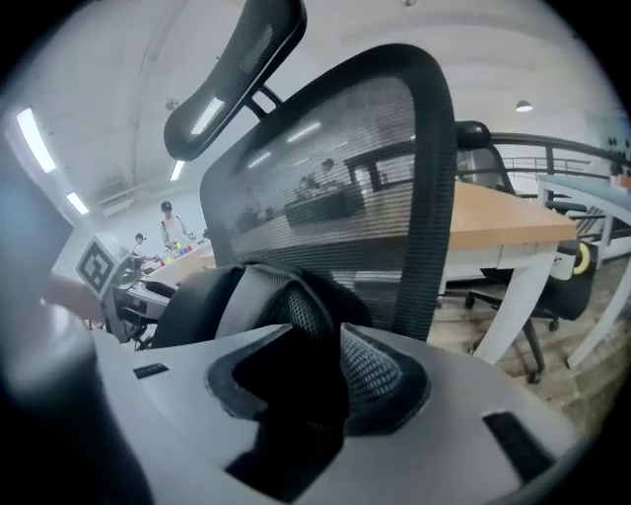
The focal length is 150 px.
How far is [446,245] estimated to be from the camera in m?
0.12

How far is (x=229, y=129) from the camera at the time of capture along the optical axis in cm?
327.2

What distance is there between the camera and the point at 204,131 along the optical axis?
19.2 cm

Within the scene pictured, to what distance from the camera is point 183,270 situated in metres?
1.40

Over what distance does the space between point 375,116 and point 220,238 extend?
388 mm

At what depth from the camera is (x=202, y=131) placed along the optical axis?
192mm

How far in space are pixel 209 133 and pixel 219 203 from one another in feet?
0.52

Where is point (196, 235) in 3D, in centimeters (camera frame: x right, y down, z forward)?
(-424.3, -58.5, 445.2)

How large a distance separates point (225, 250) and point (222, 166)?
7.79 inches

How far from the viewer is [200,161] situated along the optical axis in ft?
12.48

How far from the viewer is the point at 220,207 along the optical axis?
12.25 inches

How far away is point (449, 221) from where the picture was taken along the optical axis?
11.5 cm

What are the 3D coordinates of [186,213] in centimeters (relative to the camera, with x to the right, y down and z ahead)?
(-449.1, -132.4, 413.9)

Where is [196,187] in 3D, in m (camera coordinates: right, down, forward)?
(-4.343, -2.316, 4.322)

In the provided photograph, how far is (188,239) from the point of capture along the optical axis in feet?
6.81
